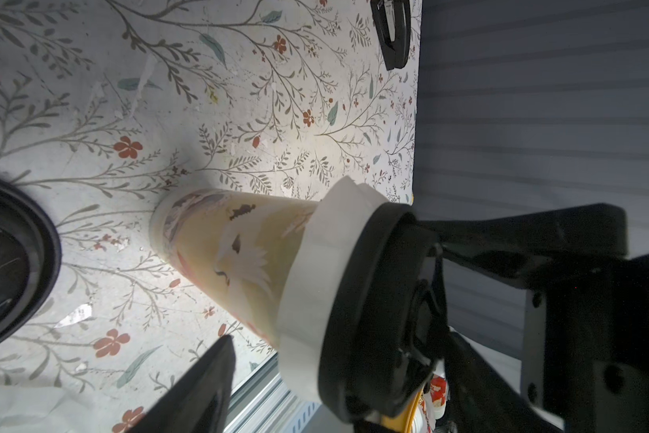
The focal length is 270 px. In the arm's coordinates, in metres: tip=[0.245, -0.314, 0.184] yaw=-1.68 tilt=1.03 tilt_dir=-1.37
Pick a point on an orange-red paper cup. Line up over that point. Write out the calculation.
Orange-red paper cup: at (221, 254)
Going straight down, the gripper lands at: (133, 246)
Gap right in the image ~ 0.000 m
Gap up in the image ~ 0.019 m (measured parallel to the ground, though from here the point appears below the landing spot)
Image right, in the arm's axes = (cos(yaw), sin(yaw)) = (cos(-1.68), sin(-1.68)) = (-0.109, -0.994)
Image up, in the arm's axes = (-sin(yaw), cos(yaw)) = (0.994, -0.109)
Move = gap right * image right + gap up * image up = 0.000 * (-0.109, -0.994) + 0.019 * (0.994, -0.109) = (0.019, -0.002) m
Goal = tip + move = (0.245, -0.314) + (0.019, -0.002) = (0.264, -0.316) m
Length of the move = sqrt(0.019**2 + (-0.002)**2) = 0.019 m
Lined up before moving (within 0.02 m)? 0.019 < 0.02, so yes
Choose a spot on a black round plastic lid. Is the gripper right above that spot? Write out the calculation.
Black round plastic lid: at (368, 307)
Going straight down, the gripper lands at: (133, 246)
Gap right in the image ~ -0.006 m (measured parallel to the ground, though from here the point appears right of the landing spot)
Gap up in the image ~ 0.024 m (measured parallel to the ground, though from here the point appears below the landing spot)
Image right, in the arm's axes = (cos(yaw), sin(yaw)) = (cos(-1.68), sin(-1.68)) = (-0.109, -0.994)
Image up, in the arm's axes = (-sin(yaw), cos(yaw)) = (0.994, -0.109)
Move = gap right * image right + gap up * image up = -0.006 * (-0.109, -0.994) + 0.024 * (0.994, -0.109) = (0.025, 0.003) m
Goal = tip + move = (0.245, -0.314) + (0.025, 0.003) = (0.270, -0.311) m
Length of the move = sqrt(0.025**2 + 0.003**2) = 0.025 m
Lined up (within 0.02 m)? 0.025 >= 0.02, so no
